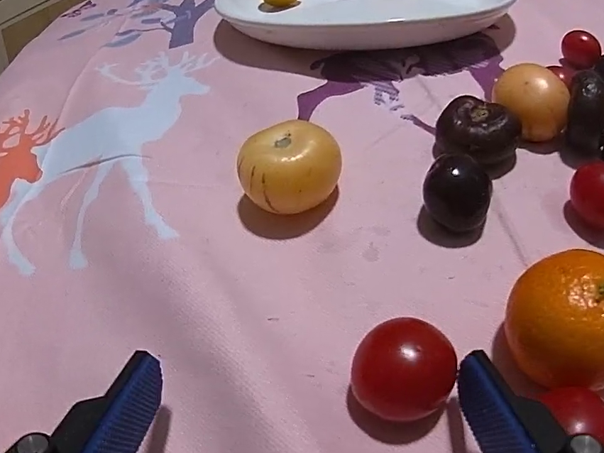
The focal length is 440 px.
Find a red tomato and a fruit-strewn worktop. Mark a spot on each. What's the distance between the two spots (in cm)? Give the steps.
Red tomato: at (404, 369), depth ≈ 11.0 cm
Fruit-strewn worktop: at (209, 287), depth ≈ 15.7 cm
Difference across the image ≈ 6.4 cm
Depth difference = 15.7 - 11.0 = 4.7 cm
Straight-line distance = √(difference across the image² + depth difference²) = √(6.4² + 4.7²) = 7.9 cm
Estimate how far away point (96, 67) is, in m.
0.33
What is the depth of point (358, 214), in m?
0.18
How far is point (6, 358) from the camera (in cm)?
14.8
